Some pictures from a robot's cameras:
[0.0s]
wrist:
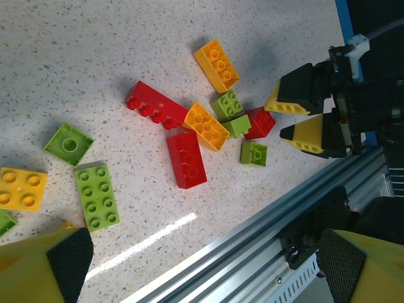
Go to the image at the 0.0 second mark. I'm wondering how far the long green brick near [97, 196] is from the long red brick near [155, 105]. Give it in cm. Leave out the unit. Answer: 11.1
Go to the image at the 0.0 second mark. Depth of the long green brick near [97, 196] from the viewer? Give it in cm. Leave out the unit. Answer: 24.7
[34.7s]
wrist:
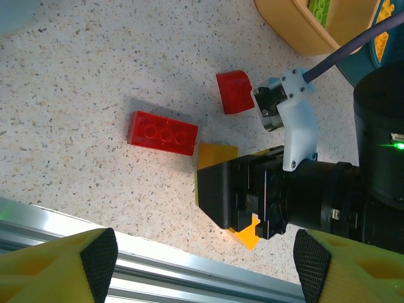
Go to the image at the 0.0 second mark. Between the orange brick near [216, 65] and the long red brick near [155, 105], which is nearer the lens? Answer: long red brick
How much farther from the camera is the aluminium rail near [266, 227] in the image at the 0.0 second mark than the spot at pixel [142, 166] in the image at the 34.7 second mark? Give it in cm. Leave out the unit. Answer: 13.4
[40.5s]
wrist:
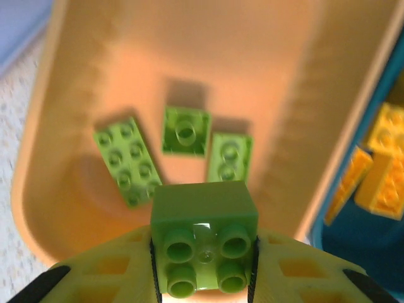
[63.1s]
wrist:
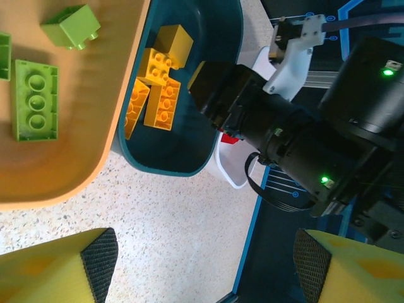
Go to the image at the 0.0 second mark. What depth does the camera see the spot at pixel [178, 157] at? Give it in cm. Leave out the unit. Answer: 28.4
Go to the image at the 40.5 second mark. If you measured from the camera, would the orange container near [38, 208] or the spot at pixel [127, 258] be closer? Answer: spot at pixel [127, 258]
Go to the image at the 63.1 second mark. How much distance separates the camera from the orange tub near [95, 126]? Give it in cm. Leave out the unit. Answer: 20.9
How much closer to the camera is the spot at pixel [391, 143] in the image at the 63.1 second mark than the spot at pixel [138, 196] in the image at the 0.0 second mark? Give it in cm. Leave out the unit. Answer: 11.4
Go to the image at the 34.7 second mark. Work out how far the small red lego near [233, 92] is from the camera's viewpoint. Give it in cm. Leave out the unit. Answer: 27.5
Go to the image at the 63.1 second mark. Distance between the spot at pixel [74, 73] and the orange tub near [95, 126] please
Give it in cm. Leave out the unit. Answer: 6.0
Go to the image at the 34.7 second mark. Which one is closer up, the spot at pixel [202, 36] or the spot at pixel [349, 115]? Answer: spot at pixel [202, 36]
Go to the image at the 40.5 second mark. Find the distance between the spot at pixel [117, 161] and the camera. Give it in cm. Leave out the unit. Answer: 17.5
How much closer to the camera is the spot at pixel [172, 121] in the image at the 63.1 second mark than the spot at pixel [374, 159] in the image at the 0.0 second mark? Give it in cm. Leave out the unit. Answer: 23.1
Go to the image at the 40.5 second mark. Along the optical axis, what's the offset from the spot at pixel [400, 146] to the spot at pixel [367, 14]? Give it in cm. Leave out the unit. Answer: -2.9
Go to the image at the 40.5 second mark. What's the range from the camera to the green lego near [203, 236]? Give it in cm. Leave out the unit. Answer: 7.5
